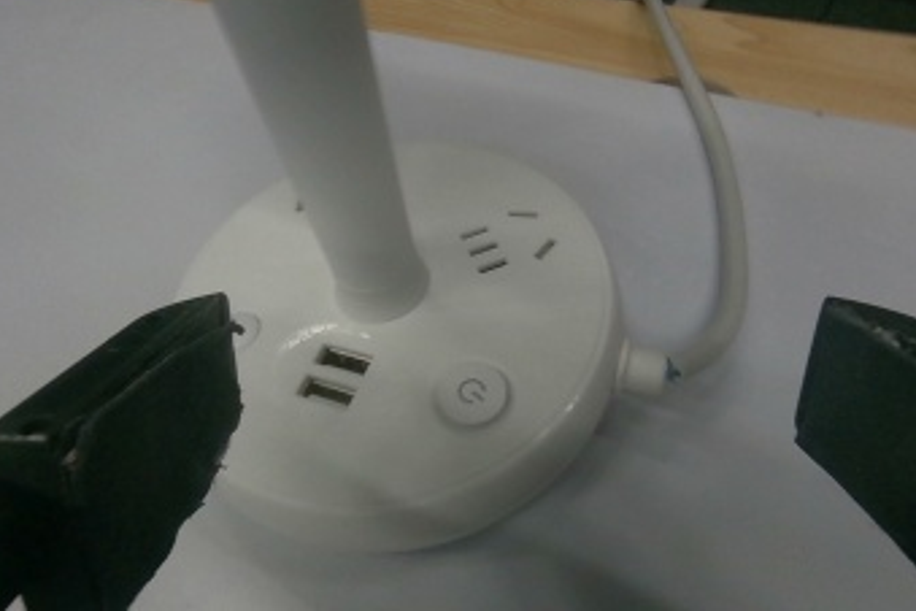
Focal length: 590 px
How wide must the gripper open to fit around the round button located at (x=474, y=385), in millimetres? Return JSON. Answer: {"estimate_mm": 16}
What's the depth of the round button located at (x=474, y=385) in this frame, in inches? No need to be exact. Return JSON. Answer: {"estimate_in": 5}
